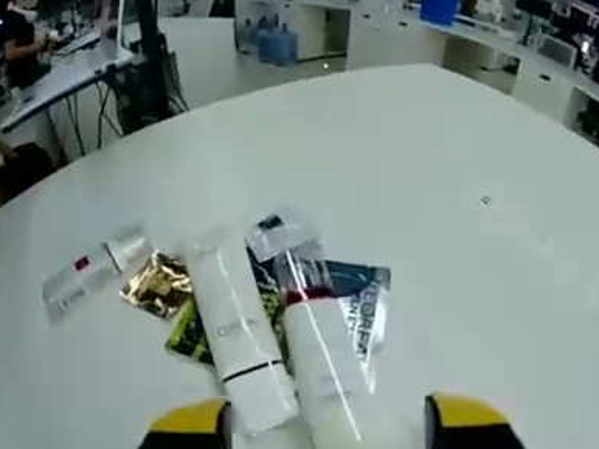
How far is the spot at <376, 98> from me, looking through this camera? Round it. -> 59 cm
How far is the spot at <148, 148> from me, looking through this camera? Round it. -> 46 cm
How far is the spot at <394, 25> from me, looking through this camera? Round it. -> 217 cm
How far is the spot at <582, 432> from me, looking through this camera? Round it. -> 14 cm
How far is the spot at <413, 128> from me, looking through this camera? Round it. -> 49 cm
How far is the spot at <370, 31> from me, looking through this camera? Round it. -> 238 cm
